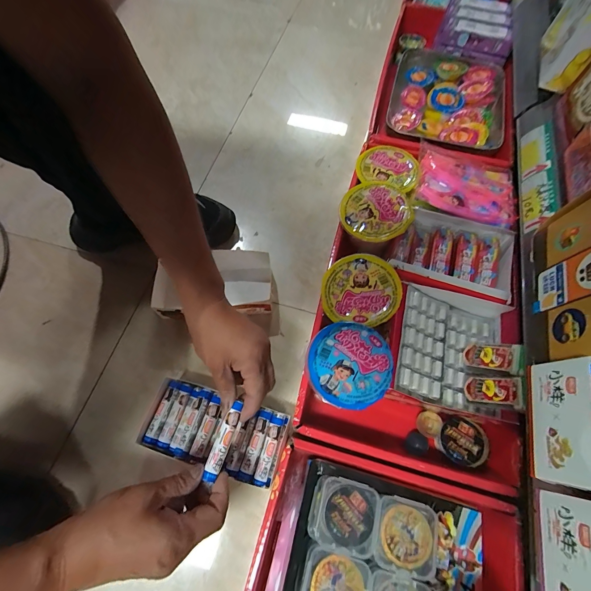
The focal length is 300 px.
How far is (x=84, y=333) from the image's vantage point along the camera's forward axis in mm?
458

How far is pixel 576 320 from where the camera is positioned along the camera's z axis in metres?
0.23

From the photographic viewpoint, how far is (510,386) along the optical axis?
31.3cm

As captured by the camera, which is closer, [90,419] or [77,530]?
[77,530]

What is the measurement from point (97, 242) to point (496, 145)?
0.67 metres

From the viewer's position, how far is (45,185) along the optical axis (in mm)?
596

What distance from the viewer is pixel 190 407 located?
1.278 ft

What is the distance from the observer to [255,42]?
79.2 cm

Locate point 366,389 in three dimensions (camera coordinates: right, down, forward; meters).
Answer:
(0.074, 0.098, 0.317)

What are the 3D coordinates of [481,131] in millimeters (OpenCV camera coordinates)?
(320, -282, 523)

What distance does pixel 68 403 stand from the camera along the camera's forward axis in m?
0.42

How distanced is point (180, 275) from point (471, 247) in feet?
1.20

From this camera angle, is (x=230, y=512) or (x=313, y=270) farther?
(x=313, y=270)

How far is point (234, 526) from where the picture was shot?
36.2 centimetres

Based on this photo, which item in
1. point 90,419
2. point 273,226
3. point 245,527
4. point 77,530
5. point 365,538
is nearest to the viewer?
point 77,530

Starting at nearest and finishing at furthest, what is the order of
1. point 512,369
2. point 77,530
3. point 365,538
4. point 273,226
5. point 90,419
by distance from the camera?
point 77,530, point 365,538, point 512,369, point 90,419, point 273,226

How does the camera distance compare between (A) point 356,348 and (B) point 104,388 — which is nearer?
(A) point 356,348

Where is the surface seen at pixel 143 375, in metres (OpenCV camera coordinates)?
(-0.215, 0.113, 0.430)

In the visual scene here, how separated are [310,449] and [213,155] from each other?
0.58 m

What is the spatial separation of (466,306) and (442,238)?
9.8 cm

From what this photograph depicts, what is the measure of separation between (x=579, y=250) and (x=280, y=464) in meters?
0.32

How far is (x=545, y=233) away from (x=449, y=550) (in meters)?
0.31

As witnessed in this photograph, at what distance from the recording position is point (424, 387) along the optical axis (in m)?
0.34
